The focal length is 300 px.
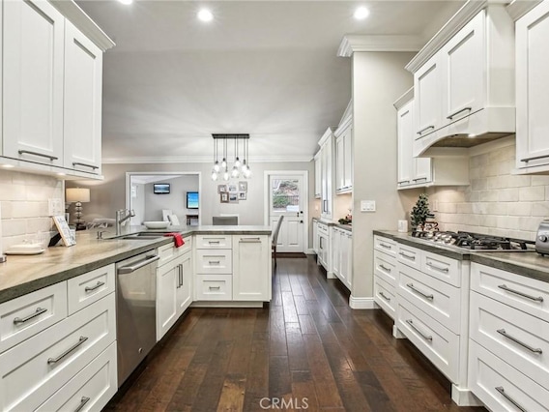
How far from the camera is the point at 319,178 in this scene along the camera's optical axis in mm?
6529

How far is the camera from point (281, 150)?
7035 mm

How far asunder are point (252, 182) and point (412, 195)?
4688 mm

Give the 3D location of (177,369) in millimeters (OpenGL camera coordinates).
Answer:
(-671, -1129, -2028)

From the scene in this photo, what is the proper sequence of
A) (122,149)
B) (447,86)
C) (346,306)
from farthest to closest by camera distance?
(122,149) → (346,306) → (447,86)

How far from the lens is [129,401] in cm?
169

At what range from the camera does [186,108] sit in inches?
186

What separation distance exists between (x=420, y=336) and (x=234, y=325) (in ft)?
5.24

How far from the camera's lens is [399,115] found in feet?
10.4

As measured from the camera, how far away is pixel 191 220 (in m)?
10.2

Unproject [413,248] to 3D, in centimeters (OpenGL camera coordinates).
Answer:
(105, -32, -226)

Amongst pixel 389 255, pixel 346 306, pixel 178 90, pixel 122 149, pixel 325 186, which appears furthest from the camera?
pixel 122 149

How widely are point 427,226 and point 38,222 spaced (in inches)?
125

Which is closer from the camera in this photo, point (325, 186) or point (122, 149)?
point (325, 186)

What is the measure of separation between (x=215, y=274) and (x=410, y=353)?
1.99 metres

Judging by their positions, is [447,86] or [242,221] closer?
[447,86]

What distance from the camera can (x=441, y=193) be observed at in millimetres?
2980

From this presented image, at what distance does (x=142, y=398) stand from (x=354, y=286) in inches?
89.8

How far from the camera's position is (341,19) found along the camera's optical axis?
2733 mm

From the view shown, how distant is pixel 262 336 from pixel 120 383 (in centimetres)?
120

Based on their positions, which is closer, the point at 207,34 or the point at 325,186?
the point at 207,34

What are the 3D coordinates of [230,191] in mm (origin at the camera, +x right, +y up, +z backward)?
(-1118, 380, -7466)

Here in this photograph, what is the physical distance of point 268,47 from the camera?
311cm
